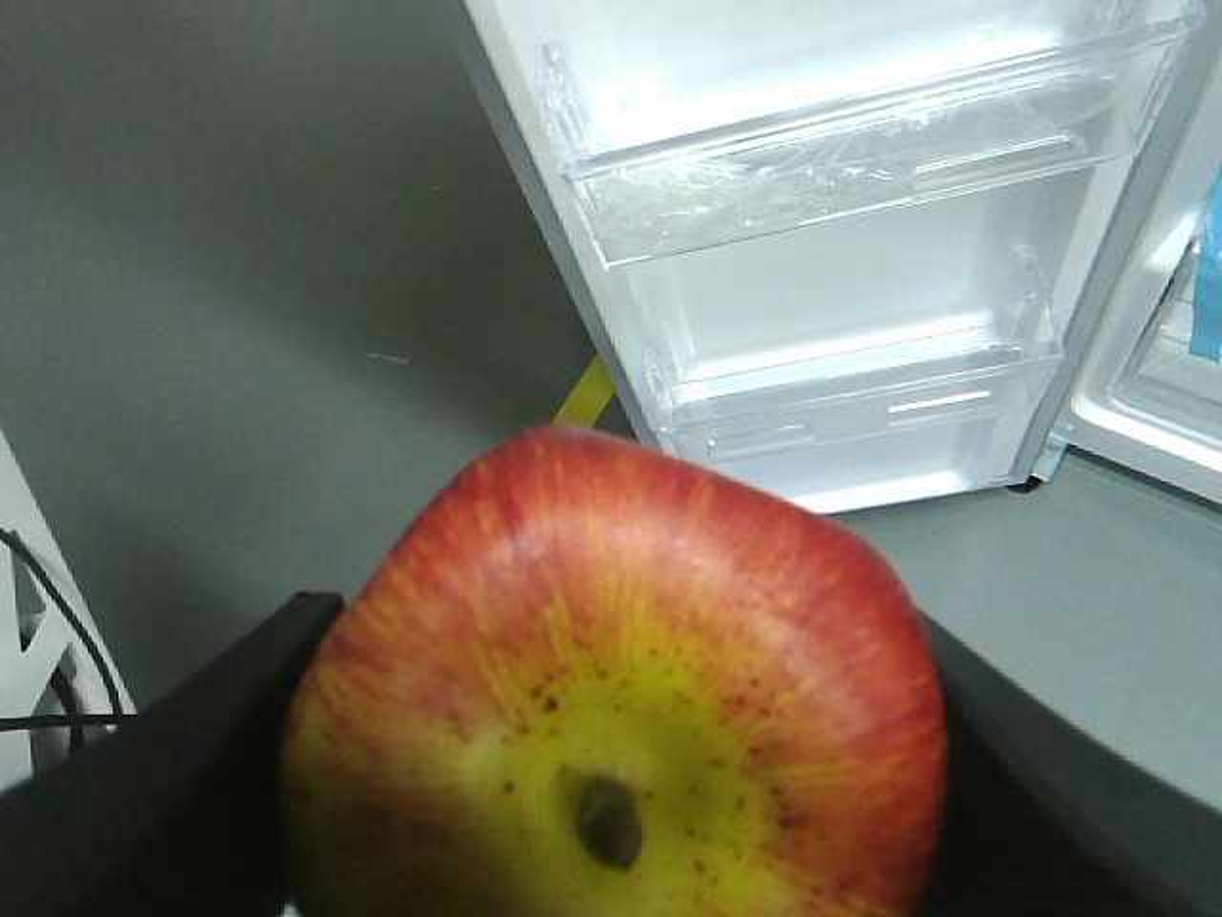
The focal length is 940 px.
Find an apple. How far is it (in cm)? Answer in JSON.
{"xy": [625, 686], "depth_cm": 9.1}
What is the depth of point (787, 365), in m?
0.717
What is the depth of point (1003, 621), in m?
0.993
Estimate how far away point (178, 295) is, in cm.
154.8
